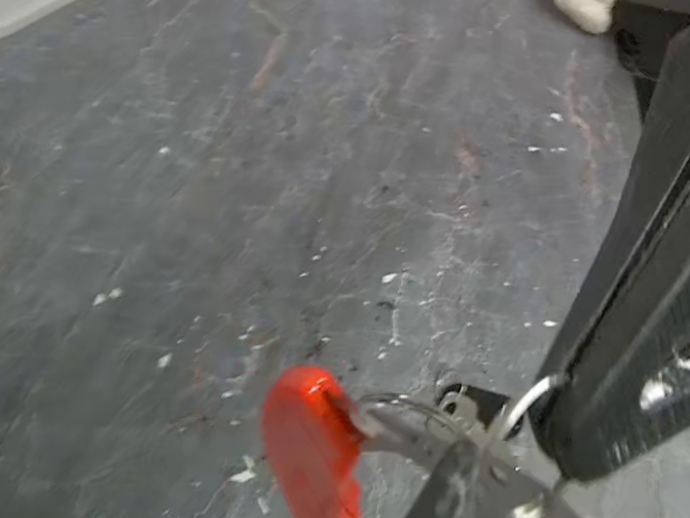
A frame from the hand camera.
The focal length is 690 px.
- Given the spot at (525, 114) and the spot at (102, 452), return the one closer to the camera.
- The spot at (102, 452).
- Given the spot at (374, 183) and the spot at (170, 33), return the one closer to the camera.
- The spot at (374, 183).
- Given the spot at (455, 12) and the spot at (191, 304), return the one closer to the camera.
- The spot at (191, 304).
